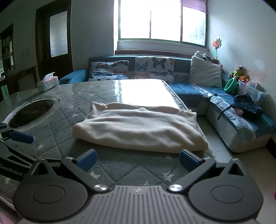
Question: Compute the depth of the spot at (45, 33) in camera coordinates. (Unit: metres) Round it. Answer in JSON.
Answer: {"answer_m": 1.68}

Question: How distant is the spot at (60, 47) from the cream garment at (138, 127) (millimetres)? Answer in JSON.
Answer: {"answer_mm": 2939}

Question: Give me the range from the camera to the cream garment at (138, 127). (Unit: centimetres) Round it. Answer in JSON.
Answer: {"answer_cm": 28}

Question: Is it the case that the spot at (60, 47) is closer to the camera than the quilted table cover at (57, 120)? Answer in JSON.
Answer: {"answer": false}

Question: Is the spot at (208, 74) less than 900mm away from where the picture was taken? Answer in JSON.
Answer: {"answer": false}

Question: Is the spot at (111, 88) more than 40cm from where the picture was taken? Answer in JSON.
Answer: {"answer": true}

